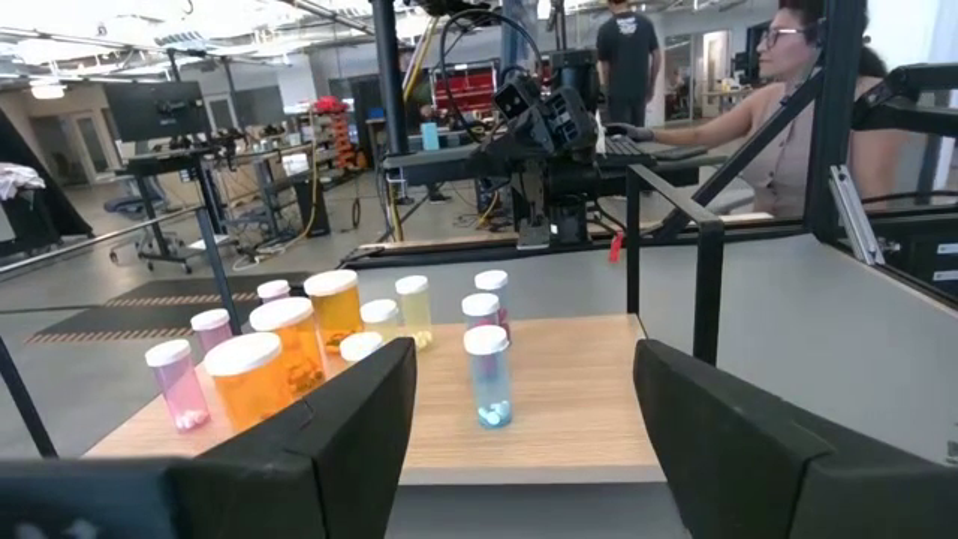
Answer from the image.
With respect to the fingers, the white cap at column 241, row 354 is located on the left.
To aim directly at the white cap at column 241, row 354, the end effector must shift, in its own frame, down.
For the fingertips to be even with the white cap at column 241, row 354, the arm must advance 0.18 meters.
